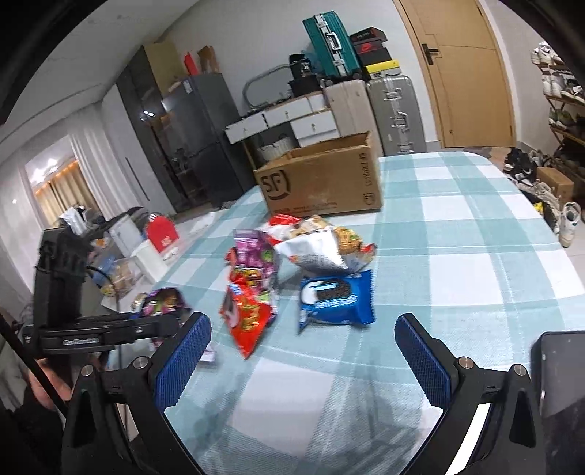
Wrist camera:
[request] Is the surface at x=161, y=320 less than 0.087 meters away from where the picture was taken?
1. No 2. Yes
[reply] 1
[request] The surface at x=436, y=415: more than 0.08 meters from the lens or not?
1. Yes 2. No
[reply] 1
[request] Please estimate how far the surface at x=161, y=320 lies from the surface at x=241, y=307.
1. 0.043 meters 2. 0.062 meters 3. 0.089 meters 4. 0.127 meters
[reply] 3
